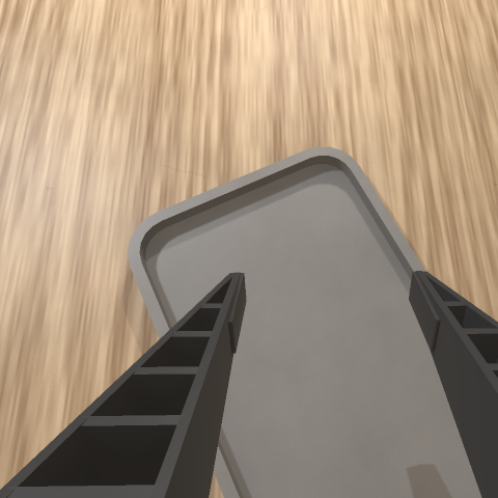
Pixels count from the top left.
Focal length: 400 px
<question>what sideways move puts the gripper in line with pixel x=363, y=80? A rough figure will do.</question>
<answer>It comes to 4 cm right.</answer>
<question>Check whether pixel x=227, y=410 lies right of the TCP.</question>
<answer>No</answer>
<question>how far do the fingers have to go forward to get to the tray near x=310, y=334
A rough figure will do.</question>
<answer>7 cm along the approach axis.</answer>
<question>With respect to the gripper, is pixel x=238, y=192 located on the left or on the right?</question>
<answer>Confirmed: left.</answer>
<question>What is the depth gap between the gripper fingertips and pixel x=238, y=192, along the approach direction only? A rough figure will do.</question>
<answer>Roughly 13 cm ahead of the tips.</answer>
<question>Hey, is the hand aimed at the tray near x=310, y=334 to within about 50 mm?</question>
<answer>No</answer>
